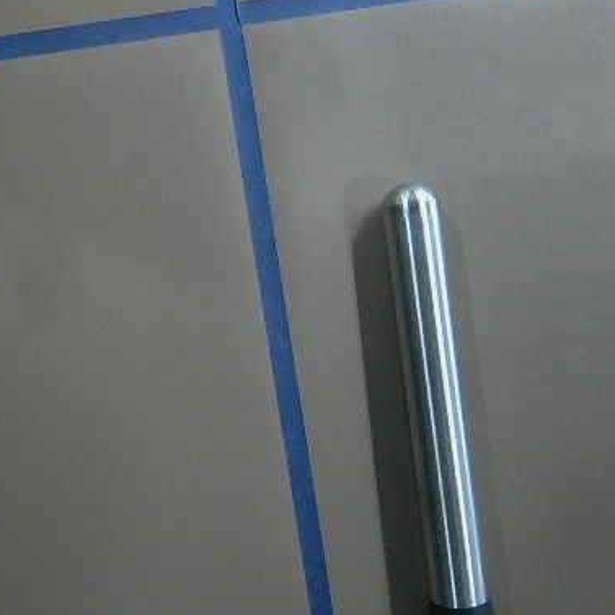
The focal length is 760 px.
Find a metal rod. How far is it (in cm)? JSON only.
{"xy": [447, 517], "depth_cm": 31.2}
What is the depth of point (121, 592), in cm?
32.4
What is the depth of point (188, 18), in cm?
31.5
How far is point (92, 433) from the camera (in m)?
0.320
